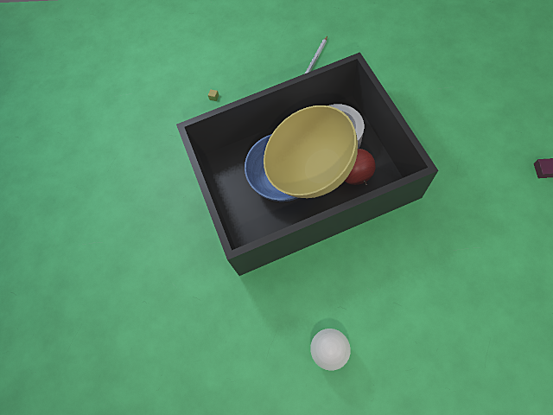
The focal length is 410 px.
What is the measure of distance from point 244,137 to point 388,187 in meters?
0.352

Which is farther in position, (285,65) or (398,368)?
(285,65)

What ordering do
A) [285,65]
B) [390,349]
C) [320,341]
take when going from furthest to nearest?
[285,65]
[390,349]
[320,341]

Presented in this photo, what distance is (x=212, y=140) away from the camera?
0.873 m

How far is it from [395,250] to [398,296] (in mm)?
90

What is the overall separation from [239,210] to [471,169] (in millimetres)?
486

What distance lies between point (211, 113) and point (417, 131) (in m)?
0.444

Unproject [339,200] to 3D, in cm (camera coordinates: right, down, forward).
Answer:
(12.9, -1.5, 83.7)

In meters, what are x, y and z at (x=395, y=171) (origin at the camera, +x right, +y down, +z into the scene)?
(0.248, -0.075, 0.851)

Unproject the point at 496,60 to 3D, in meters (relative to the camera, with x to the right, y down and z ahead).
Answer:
(0.507, -0.338, 0.940)

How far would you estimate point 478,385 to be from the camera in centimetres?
69.0

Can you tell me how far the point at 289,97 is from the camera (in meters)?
0.848

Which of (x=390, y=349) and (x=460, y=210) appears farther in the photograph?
(x=460, y=210)

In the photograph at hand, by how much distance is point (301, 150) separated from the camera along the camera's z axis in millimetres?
822

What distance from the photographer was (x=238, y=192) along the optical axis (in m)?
0.863

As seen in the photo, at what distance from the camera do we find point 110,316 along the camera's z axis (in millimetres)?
788

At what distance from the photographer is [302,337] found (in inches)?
29.27

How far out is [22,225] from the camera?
0.881 metres

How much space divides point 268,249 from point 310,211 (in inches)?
6.04

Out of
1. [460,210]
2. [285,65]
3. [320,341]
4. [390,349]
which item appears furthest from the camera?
[285,65]

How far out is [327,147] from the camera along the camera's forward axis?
31.67 inches

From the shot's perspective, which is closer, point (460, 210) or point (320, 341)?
point (320, 341)

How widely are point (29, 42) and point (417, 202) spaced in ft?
3.515
